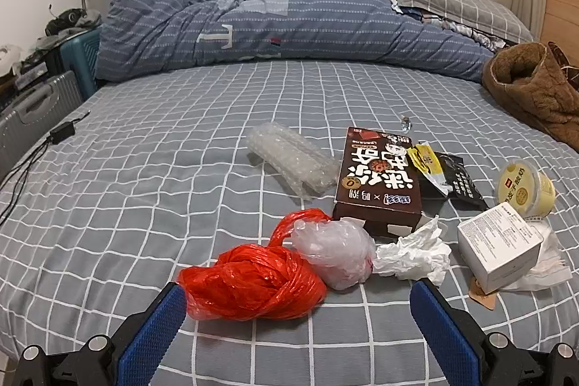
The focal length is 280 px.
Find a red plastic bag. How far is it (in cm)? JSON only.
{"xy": [251, 288], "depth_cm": 18.2}
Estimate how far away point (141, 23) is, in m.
0.669
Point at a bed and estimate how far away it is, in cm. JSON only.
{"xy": [118, 193], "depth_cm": 33.9}
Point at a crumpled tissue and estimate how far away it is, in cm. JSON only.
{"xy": [413, 255], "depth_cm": 22.3}
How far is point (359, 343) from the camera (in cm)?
20.5
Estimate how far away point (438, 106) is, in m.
0.599
